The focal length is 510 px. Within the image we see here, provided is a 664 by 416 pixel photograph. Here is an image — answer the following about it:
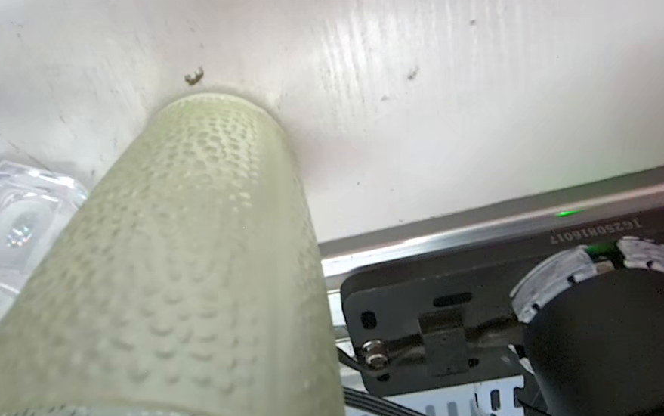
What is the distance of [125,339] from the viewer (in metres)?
0.080

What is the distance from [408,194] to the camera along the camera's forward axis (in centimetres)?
19.9

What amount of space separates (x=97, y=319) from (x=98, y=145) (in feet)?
0.371

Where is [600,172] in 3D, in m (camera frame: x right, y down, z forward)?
(0.105, -0.014, 0.210)

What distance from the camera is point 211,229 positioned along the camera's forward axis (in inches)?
4.11

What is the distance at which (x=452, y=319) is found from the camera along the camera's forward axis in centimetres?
21.7

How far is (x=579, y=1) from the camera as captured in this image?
16.0 centimetres

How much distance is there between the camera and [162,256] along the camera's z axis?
9.5 cm

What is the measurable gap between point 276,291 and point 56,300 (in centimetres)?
4.0

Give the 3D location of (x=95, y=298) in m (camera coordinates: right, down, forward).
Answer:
(-0.041, 0.014, 0.086)

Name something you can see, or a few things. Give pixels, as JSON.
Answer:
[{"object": "pale green glass", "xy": [155, 327]}]

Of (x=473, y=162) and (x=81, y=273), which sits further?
(x=473, y=162)

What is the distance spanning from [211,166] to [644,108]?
0.152 m

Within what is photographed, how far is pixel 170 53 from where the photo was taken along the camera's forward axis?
160mm

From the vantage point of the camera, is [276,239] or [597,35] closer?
[276,239]

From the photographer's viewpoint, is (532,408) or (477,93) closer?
(532,408)

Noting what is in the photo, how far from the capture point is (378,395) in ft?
0.805

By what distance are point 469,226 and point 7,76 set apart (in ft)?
0.578
